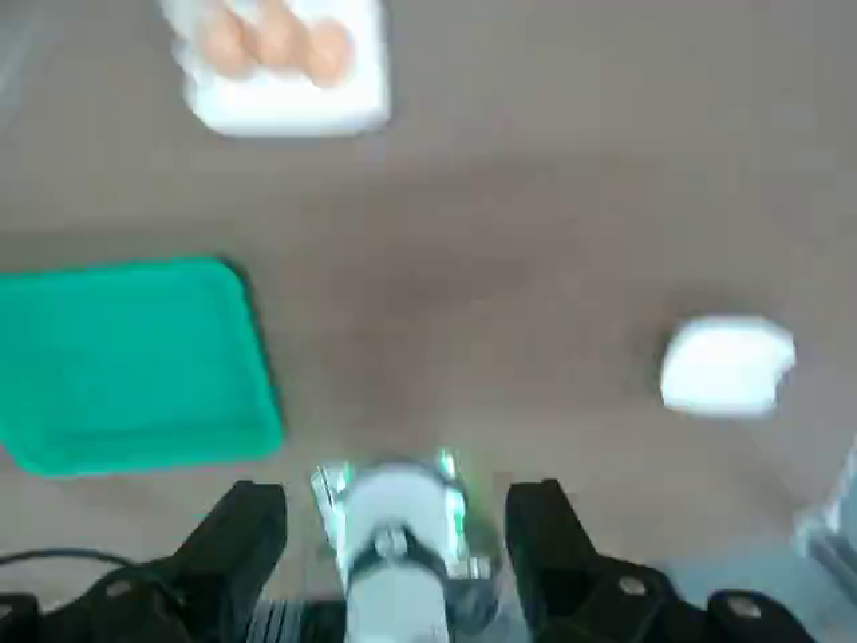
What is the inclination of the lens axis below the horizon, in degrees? 63
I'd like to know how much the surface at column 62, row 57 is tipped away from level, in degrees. 0
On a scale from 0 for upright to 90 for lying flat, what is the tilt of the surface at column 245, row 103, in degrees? 74
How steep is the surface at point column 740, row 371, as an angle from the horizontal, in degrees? 8
